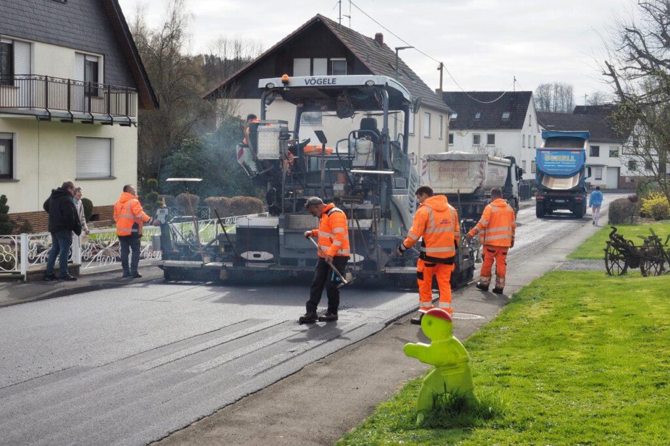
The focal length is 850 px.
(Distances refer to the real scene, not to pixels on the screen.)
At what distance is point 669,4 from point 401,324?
694cm

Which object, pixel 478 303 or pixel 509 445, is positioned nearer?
pixel 509 445

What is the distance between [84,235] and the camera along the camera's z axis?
1603 cm

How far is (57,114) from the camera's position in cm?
2528

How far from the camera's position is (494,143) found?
73.6m

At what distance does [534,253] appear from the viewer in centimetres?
2123

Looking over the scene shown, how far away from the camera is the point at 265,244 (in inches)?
543

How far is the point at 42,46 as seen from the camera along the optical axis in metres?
25.6

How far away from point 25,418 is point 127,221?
9.25 metres

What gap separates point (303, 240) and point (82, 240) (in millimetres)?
5417

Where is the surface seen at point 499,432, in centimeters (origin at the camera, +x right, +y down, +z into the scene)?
(107, 137, 552)

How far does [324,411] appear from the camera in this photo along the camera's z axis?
21.1 ft

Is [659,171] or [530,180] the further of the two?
[530,180]

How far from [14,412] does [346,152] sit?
330 inches

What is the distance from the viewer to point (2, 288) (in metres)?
13.4

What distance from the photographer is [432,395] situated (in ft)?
19.3

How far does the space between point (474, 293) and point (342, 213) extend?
361 cm

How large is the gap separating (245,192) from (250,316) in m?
25.5

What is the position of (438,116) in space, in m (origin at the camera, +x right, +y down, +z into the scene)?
(6.14, -6.29, 50.09)

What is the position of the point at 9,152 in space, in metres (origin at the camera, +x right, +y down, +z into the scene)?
(-9.48, -2.07, 24.66)

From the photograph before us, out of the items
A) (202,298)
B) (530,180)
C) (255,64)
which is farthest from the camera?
(530,180)

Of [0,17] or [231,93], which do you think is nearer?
[0,17]

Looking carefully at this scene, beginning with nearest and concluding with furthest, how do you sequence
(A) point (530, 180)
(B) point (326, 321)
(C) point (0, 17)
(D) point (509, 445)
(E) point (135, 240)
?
(D) point (509, 445) → (B) point (326, 321) → (E) point (135, 240) → (C) point (0, 17) → (A) point (530, 180)
